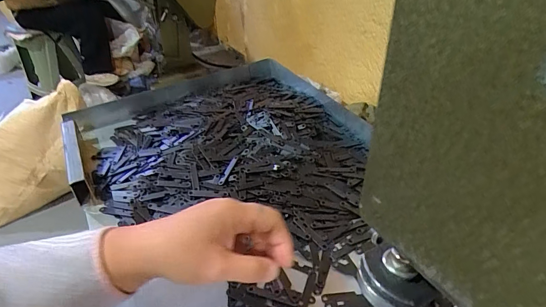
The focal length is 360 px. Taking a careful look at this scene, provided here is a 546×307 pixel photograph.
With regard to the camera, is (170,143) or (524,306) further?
(170,143)

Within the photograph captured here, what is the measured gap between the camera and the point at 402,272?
12.7cm

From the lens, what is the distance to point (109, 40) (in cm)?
240.3

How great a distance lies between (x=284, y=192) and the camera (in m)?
0.45

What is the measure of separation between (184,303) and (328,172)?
0.798ft

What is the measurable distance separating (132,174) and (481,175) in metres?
0.48

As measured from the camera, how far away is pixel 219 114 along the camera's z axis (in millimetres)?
582

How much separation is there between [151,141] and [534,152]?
55.0 centimetres

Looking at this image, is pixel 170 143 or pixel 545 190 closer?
pixel 545 190

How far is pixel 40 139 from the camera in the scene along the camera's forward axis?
1459 mm

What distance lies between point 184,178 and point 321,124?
9.00 inches

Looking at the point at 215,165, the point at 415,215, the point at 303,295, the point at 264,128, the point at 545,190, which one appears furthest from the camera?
the point at 264,128

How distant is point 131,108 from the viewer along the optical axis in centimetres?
64.0

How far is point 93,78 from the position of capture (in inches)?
91.12

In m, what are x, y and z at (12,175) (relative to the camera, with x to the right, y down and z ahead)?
(-1.087, 0.094, 1.474)

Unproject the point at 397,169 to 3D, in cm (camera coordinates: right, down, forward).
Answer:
(3.1, 0.4, 9.1)

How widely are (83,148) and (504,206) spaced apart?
0.60 metres

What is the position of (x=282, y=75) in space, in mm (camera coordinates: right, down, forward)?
(19, -155, 724)

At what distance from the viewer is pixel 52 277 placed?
26.7 centimetres

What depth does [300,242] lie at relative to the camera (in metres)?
0.39

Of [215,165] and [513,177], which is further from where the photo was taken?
[215,165]

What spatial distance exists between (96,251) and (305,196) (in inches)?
9.79

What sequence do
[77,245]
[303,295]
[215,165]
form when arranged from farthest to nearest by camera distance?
[215,165] → [303,295] → [77,245]
